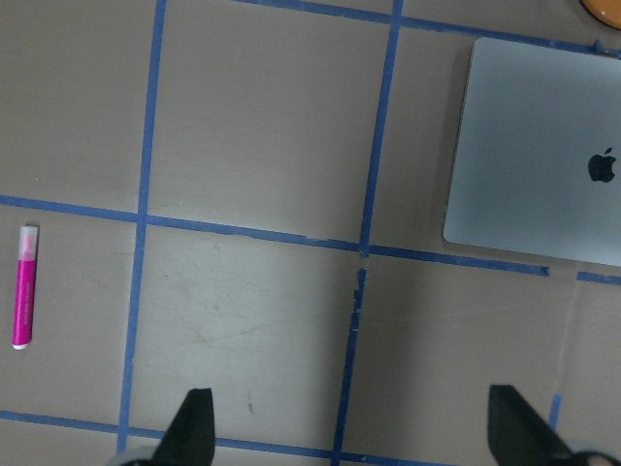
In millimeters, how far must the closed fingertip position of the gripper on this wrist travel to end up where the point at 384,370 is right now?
365

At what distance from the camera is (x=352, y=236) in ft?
1.605

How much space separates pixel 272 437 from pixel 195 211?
269 mm

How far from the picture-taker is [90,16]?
0.460 metres

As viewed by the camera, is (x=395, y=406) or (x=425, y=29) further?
(x=395, y=406)

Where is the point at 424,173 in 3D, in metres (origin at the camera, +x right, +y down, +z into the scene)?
(0.120, -0.066, 0.483)

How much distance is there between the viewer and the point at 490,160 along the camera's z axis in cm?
47.7

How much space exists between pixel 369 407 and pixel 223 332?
18.5 cm

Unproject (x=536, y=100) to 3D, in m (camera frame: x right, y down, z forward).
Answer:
(0.234, -0.141, 0.471)

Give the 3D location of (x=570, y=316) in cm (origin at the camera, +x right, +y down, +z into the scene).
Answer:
(28.7, 9.1, 50.2)

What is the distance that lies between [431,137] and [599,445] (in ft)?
1.333

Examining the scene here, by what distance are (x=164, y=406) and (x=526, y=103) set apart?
1.683ft

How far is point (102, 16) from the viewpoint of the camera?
1.510 ft

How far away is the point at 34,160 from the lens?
47.5 centimetres

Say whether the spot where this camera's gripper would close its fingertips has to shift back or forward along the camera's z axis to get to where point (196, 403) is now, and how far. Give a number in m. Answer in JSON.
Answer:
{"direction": "back", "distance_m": 0.027}

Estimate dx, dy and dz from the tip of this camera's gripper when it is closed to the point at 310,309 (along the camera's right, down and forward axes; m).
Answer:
(-0.016, 0.025, 0.337)

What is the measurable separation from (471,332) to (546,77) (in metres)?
0.284

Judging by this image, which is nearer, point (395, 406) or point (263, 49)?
point (263, 49)

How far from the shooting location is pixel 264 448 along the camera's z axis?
1.684 ft

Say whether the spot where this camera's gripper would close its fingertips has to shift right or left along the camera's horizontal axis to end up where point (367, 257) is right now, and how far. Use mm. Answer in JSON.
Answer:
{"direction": "right", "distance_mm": 47}

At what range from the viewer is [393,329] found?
501mm

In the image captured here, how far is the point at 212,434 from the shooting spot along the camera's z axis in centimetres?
14.5

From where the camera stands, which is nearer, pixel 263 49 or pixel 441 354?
pixel 263 49

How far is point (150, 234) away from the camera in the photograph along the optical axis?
0.485 m

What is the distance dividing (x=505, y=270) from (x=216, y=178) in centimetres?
33.0
